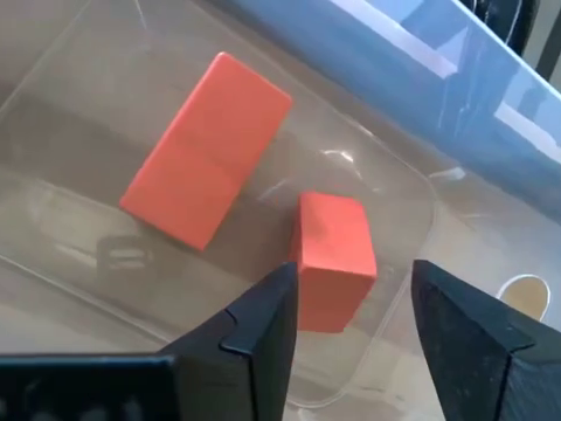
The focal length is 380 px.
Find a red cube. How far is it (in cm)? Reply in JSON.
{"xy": [333, 260], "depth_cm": 13.7}
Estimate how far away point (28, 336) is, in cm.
13.2
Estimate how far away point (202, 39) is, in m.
0.151
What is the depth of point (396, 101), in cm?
16.6
